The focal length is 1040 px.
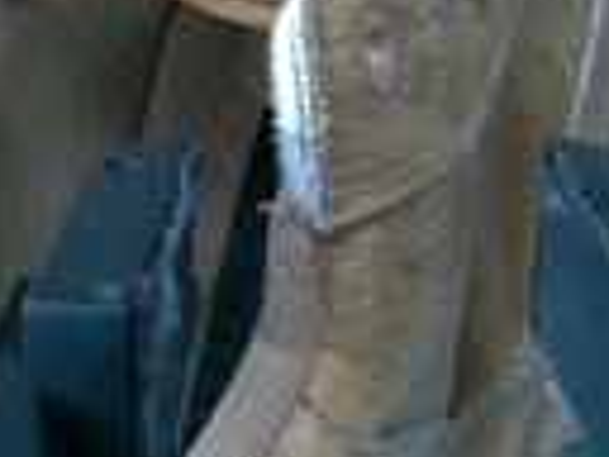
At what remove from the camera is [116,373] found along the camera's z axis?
0.239 ft

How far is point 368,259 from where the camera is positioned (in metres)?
0.104

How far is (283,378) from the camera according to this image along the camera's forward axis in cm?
10.7

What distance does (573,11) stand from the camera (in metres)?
0.169

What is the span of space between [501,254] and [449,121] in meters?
0.068

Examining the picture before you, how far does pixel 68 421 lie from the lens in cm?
7.4

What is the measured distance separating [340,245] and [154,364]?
0.031m

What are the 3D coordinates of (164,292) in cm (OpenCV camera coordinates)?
(-1.1, 0.5, 7.9)

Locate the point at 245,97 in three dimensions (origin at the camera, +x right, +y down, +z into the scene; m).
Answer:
(-0.013, -0.028, 0.221)

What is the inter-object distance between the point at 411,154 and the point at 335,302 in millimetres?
18

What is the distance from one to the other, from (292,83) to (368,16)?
0.50 inches

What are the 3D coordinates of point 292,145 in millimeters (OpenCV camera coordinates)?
(-1, -8, 100)

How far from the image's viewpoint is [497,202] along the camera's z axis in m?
0.160

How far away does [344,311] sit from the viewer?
10.4 cm

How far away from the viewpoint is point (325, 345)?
0.105m

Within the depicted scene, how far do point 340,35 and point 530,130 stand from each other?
2.84 inches

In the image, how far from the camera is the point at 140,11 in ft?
0.654
